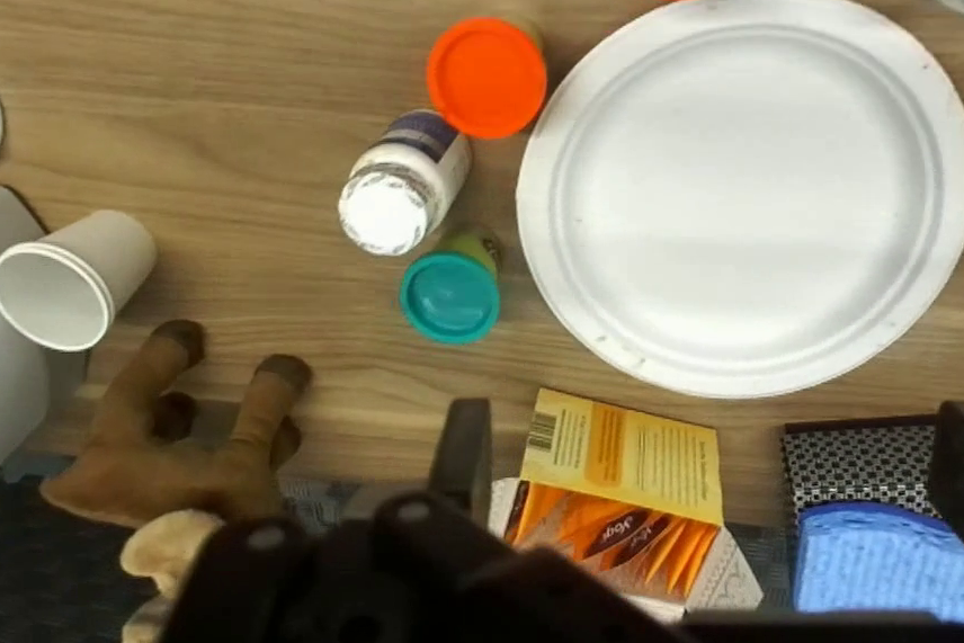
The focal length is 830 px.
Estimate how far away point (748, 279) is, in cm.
44.6
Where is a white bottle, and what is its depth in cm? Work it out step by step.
Pixel: (407, 176)
Edges: (368, 150), (442, 219)
Apparent size = sqrt((442 - 368)^2 + (219 - 150)^2) = 101 px
True size ≈ 4.4 cm
Depth = focal length * true size / apparent size = 830 * 4.4 / 101 = 36.2 cm
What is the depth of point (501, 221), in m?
0.446
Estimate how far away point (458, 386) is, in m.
0.507
